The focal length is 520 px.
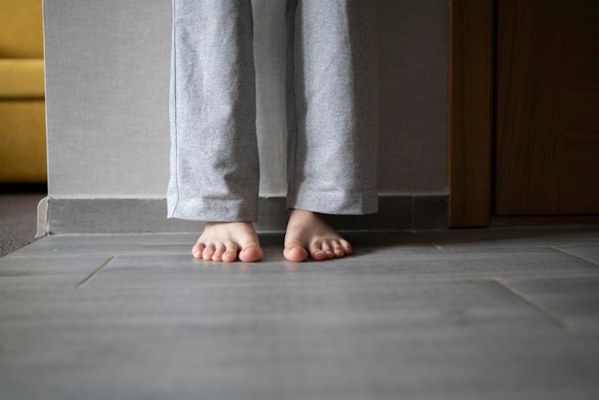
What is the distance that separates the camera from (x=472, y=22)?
44.2 inches

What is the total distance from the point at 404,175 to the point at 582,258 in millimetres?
407

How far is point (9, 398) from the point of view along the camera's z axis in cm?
39

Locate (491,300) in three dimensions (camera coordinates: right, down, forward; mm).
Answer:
(226, 118, 614)

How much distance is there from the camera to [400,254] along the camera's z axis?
2.92 feet

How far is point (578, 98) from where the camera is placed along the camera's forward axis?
1.17 m

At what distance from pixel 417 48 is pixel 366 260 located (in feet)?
1.75

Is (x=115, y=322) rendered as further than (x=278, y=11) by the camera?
No

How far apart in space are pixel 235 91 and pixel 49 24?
1.61 feet

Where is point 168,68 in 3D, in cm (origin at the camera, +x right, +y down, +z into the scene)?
(-27, -27, 108)

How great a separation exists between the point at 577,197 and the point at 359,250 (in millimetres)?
603

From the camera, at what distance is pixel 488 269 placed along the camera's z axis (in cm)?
77

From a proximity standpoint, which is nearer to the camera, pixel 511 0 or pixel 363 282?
pixel 363 282

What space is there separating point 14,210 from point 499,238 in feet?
4.51

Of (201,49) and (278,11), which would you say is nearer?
(201,49)

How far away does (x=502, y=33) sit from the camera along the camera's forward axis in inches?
45.0

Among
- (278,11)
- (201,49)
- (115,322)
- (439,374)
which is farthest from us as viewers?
(278,11)

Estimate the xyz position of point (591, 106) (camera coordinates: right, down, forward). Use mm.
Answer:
(661, -211, 1181)

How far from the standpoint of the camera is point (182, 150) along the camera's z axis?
0.89m

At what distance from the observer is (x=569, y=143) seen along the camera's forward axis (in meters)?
1.18

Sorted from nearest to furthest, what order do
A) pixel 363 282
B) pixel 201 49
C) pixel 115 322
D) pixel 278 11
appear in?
pixel 115 322 < pixel 363 282 < pixel 201 49 < pixel 278 11

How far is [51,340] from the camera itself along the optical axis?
50 centimetres

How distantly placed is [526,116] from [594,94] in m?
0.17
